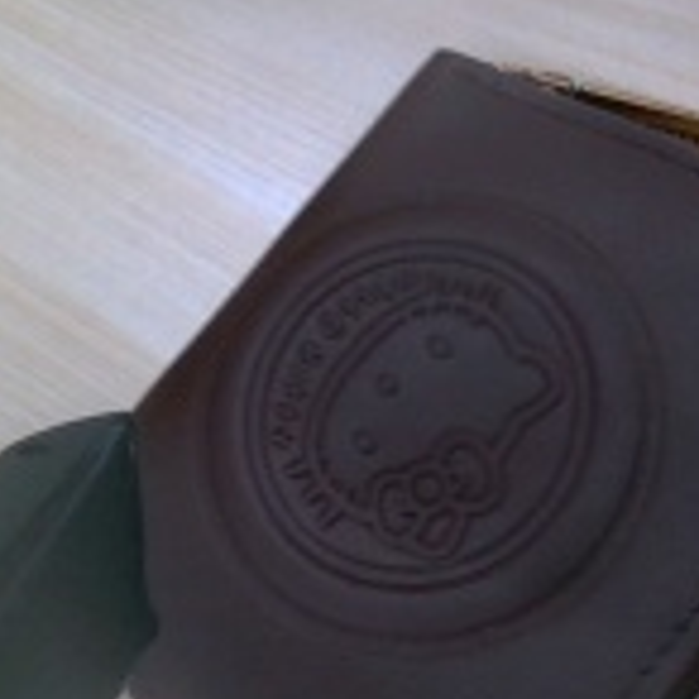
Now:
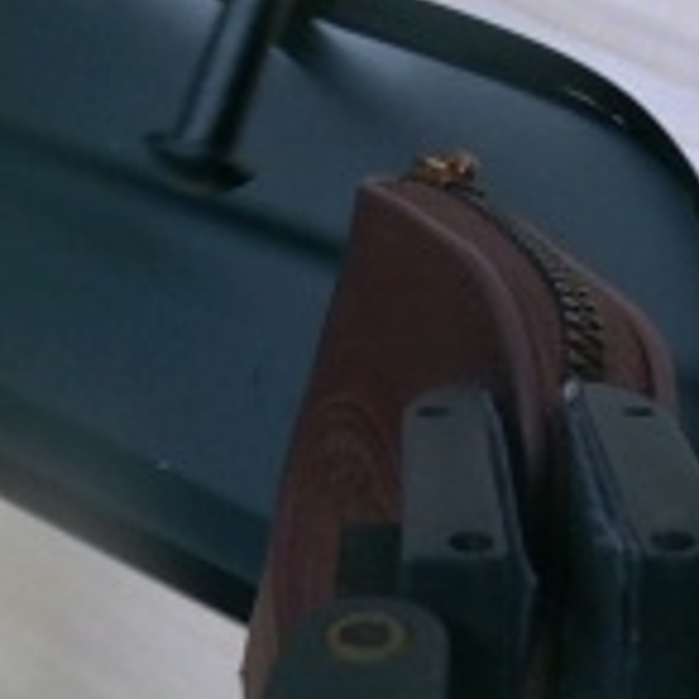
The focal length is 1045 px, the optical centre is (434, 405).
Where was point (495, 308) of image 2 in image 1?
moved
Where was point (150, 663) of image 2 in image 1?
out of view
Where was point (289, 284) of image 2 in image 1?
out of view
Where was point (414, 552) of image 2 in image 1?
on the gripper
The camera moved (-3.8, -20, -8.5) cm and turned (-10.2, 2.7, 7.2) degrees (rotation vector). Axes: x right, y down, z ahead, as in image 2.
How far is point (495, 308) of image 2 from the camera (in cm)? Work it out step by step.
Same point in image 1: it moved, so can't triangulate
Depth ≈ 12.7 cm
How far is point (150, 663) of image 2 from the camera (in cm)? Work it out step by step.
Same point in image 1: out of view, so can't triangulate
Depth ≈ 28.4 cm
